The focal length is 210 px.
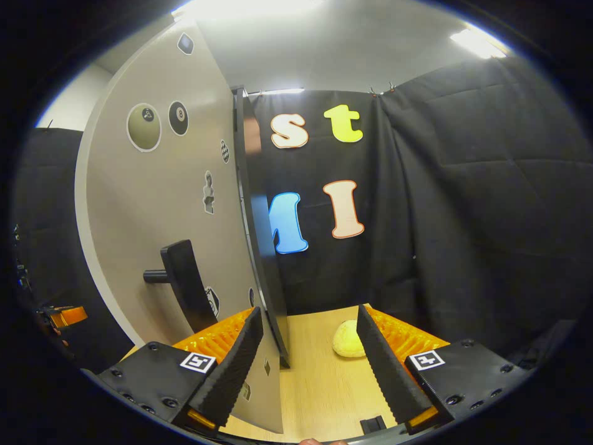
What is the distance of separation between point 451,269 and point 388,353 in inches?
34.62

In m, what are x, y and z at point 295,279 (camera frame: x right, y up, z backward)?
(-0.008, -0.319, -0.957)

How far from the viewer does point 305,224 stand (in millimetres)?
951

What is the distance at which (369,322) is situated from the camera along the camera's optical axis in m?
0.108

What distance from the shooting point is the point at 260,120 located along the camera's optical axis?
0.892 metres

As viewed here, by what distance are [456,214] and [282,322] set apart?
0.812m

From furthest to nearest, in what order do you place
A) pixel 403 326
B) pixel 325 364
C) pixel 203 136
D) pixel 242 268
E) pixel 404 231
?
pixel 404 231
pixel 325 364
pixel 242 268
pixel 203 136
pixel 403 326

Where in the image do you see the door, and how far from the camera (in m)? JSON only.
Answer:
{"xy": [169, 205], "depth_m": 0.148}

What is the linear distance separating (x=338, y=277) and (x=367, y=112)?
42.58 inches

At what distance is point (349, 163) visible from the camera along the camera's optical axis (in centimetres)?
96.9

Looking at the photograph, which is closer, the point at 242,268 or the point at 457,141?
the point at 242,268

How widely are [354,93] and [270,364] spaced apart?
1.456 meters

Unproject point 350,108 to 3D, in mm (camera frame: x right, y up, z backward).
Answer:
(298, 753, -955)

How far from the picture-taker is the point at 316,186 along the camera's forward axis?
95.5cm

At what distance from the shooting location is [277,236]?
3.033ft

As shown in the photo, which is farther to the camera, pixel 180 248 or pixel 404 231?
pixel 404 231

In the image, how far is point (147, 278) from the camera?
0.101 meters

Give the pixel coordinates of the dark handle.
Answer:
(181, 283)

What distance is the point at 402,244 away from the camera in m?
0.899
